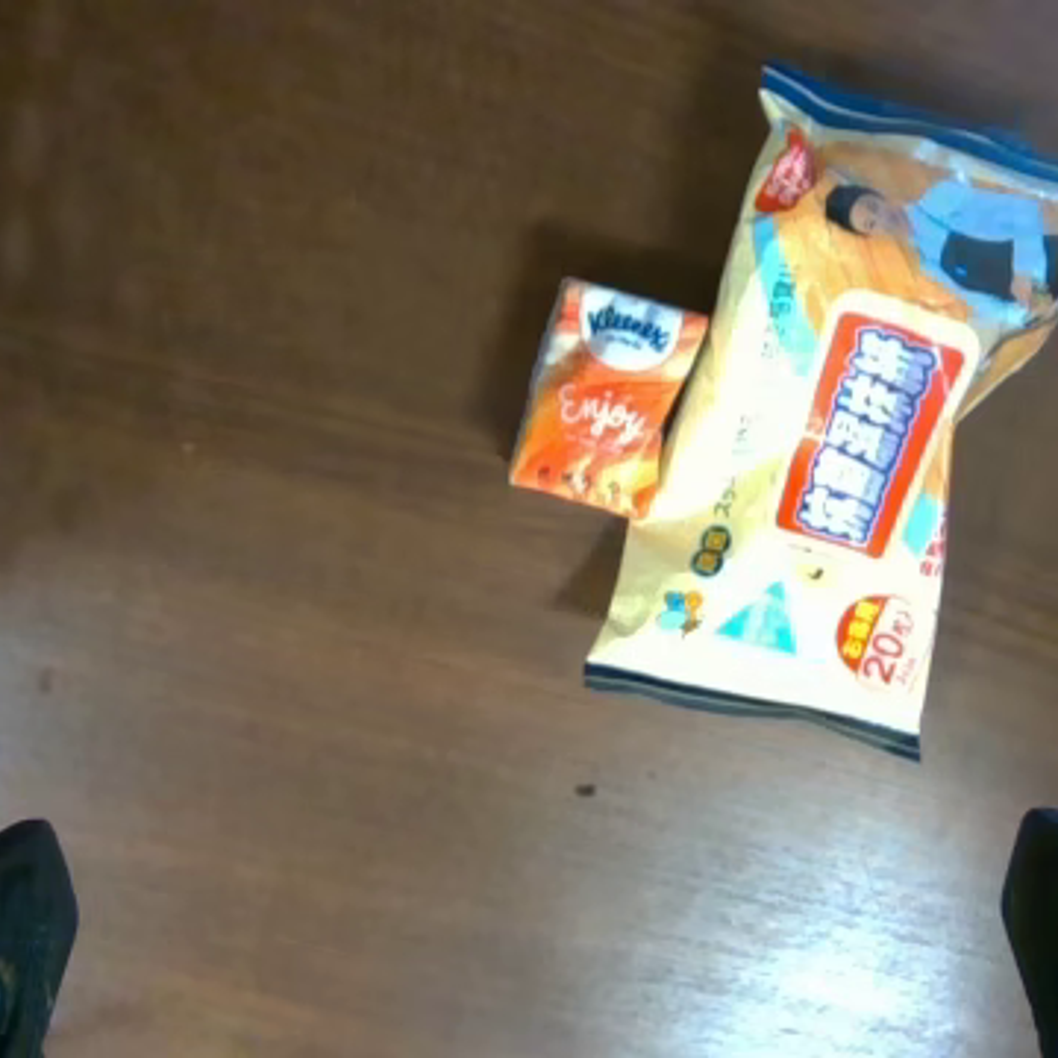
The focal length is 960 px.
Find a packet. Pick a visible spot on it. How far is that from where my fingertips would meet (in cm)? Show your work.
Where the fingertips would meet: pixel (539, 867), depth ≈ 9.5 cm
Packet: pixel (927, 239), depth ≈ 30.6 cm
Forward = object depth - fingertip depth = 30.6 - 9.5 = 21.1 cm
Right of the fingertips ≈ 12.3 cm
Down from the fingertips ≈ -12.7 cm
Total distance = sqrt(forward^2 + right^2 + down^2) = sqrt(21.1^2 + 12.3^2 + (-12.7)^2) = 27.5 cm
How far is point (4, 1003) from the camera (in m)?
0.084
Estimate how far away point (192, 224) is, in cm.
33.4
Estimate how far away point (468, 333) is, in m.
0.349
